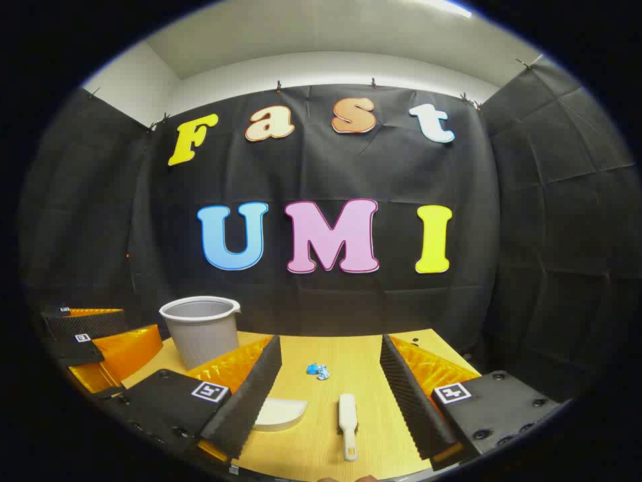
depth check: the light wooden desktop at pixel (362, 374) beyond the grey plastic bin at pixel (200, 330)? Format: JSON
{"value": true}
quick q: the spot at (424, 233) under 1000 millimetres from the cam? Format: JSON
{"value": true}
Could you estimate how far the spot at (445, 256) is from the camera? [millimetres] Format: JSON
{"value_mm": 767}
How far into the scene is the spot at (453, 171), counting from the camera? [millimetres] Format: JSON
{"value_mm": 763}
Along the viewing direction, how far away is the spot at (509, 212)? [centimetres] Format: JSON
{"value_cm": 66.2}
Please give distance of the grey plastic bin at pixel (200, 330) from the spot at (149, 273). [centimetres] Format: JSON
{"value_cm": 64.8}
